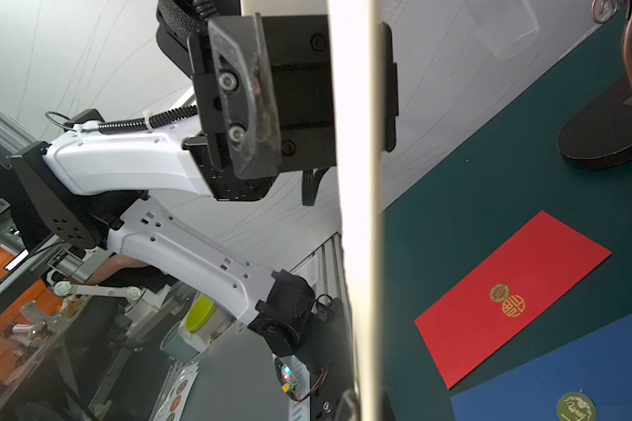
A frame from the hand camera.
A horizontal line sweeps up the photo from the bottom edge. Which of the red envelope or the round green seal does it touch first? the round green seal
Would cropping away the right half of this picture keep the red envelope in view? no
